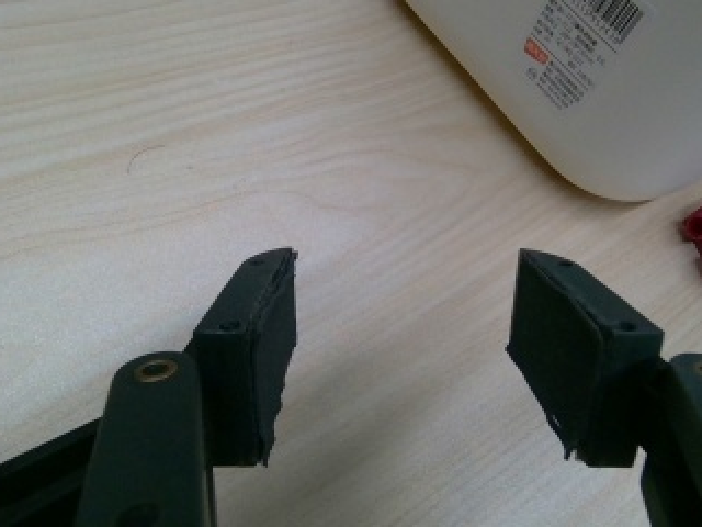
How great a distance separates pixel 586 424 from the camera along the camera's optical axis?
0.073 metres

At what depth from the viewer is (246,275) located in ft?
0.284

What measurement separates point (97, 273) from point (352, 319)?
0.069m

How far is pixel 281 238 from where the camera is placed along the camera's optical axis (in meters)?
0.142

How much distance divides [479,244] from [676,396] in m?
0.093

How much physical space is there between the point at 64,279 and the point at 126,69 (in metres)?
0.081

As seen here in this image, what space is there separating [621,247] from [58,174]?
182 mm

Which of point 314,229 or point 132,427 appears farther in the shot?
point 314,229

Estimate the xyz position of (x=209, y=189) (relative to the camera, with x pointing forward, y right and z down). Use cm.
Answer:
(14.6, -4.3, -2.2)

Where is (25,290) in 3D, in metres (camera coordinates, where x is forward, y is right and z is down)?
(0.122, -0.083, 0.007)

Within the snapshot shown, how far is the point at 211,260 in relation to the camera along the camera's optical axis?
0.443 ft

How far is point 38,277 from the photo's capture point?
12.5 cm

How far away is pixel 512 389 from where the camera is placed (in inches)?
5.11

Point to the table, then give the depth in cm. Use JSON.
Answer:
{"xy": [121, 141], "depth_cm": 14.9}

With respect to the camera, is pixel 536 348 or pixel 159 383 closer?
pixel 159 383

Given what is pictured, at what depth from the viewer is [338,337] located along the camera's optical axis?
0.424 feet

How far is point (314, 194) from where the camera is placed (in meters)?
0.151

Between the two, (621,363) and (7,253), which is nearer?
(621,363)
